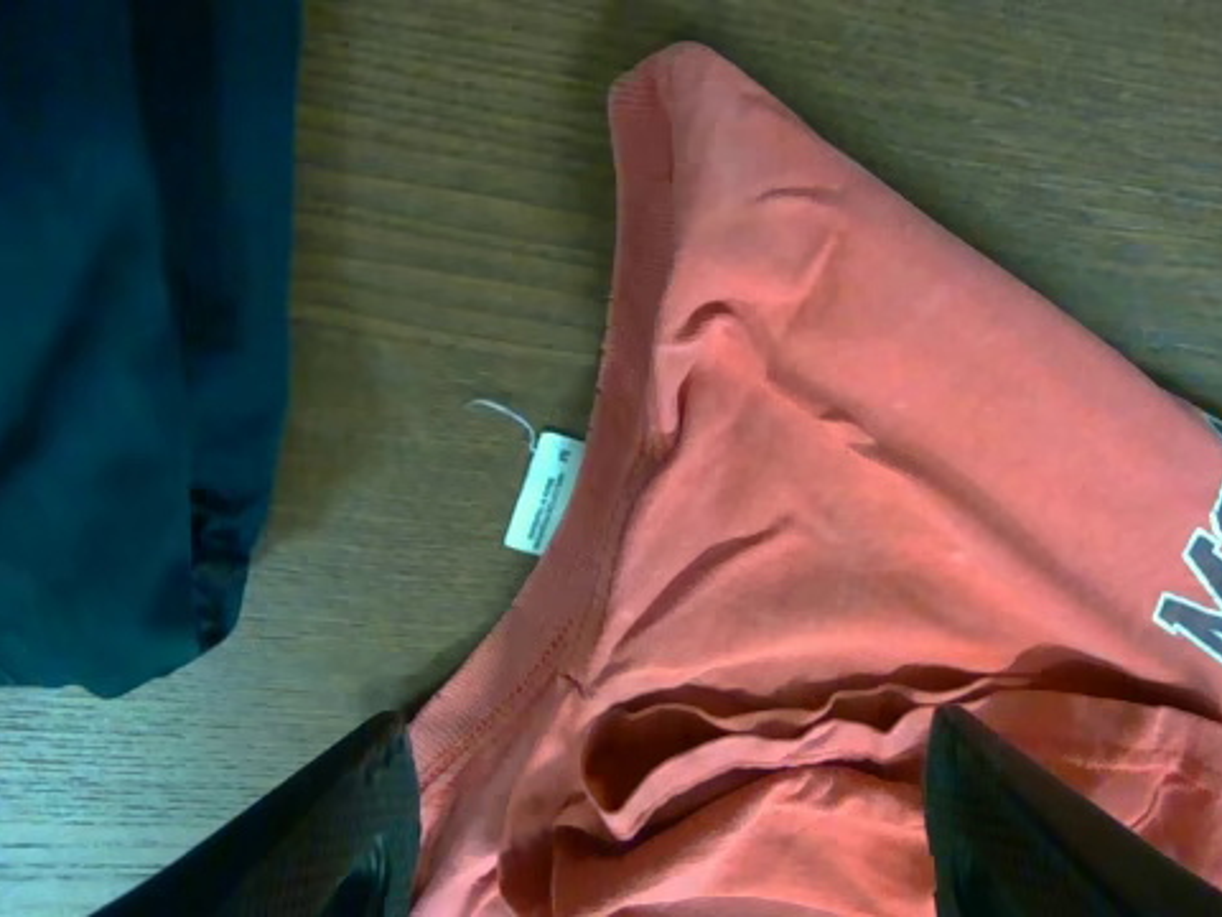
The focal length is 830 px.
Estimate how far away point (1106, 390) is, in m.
0.206
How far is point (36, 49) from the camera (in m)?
0.137
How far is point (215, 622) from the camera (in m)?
0.179
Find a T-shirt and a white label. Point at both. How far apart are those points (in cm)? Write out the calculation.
T-shirt: at (910, 513), depth ~ 21.2 cm
White label: at (558, 457), depth ~ 20.3 cm
Offset across the image ~ 9.0 cm
Depth offset = 21.2 - 20.3 = 0.9 cm
Straight-line distance = sqrt(offset across the image**2 + depth offset**2) = sqrt(9.0**2 + 0.9**2) = 9.0 cm
